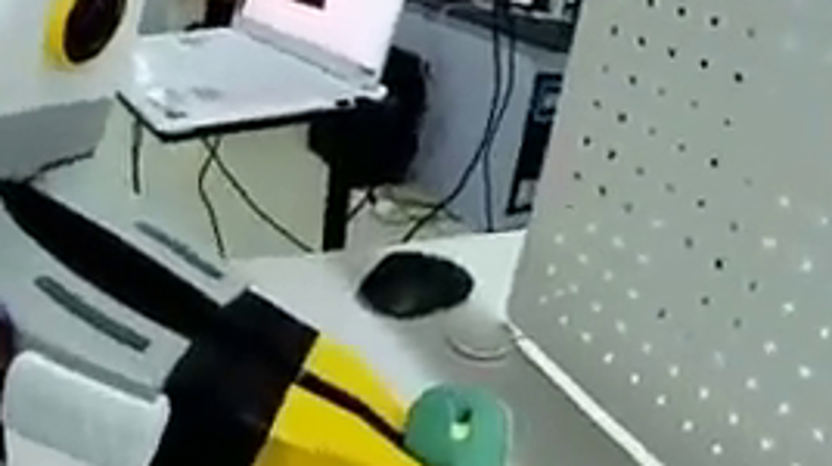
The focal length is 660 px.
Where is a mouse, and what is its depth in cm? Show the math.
Pixel: (411, 284)
Edge pixels: (361, 285), (473, 285)
Size in pixels = 473 - 361 = 112 px
Real size ≈ 9.6 cm
Depth = focal length × real size / size in pixels = 660 × 9.6 / 112 = 56.6 cm
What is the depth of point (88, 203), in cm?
14.3
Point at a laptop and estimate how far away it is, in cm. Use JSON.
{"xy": [302, 51], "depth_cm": 77.4}
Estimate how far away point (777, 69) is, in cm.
31.5
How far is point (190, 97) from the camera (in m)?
0.604
